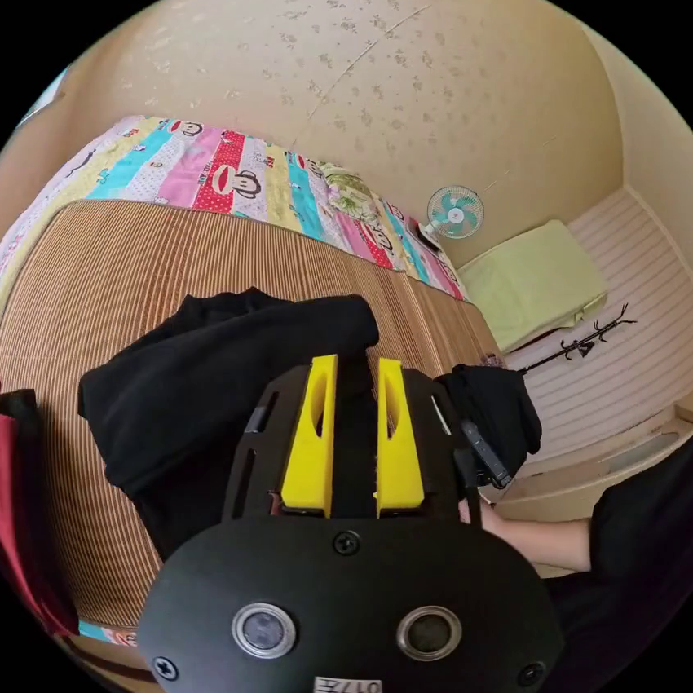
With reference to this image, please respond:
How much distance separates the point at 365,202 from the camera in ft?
3.115

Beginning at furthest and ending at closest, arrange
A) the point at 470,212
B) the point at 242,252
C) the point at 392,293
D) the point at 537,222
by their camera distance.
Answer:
the point at 537,222 → the point at 470,212 → the point at 392,293 → the point at 242,252

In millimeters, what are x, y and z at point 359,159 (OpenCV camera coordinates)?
(60, -1034, 1034)

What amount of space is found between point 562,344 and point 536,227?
3.872 feet

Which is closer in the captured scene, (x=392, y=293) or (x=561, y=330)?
(x=392, y=293)

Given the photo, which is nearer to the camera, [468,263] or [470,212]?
[470,212]

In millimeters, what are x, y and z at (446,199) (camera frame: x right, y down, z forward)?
(577, -887, 1137)

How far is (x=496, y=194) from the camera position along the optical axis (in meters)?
1.307

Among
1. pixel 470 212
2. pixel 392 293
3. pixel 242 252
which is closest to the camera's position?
pixel 242 252

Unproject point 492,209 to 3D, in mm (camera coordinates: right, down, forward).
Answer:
(1146, -1127, 1445)

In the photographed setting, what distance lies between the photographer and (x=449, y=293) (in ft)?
3.595

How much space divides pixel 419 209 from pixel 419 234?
260 millimetres

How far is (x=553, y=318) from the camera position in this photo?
4.917ft

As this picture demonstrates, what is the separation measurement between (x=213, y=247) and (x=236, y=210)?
170 millimetres

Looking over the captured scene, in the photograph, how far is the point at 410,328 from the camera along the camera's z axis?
67.9 centimetres

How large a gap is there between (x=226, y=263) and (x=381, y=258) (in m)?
0.574

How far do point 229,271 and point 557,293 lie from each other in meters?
2.359

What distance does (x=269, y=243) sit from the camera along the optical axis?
0.493 m

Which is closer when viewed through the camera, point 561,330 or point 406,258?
point 406,258

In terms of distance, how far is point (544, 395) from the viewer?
175.7cm

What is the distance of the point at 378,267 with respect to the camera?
2.483ft

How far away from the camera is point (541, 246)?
5.134ft

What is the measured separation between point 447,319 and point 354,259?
471 mm
